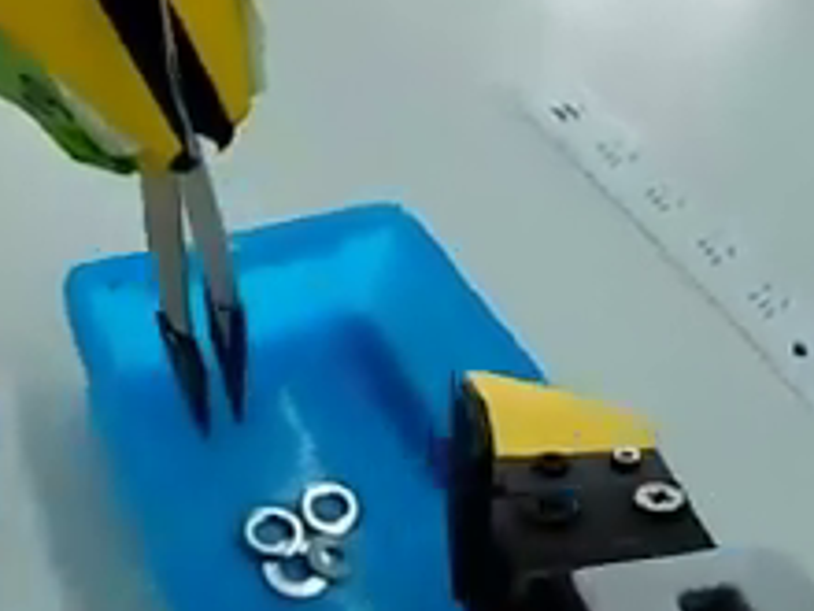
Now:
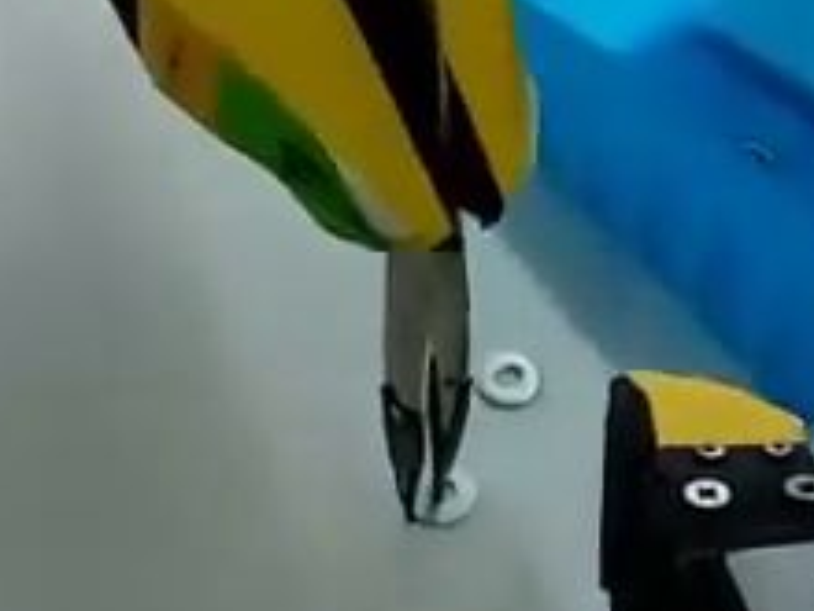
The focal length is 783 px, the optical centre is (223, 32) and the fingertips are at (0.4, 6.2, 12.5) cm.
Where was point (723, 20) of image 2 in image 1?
[387, 327]
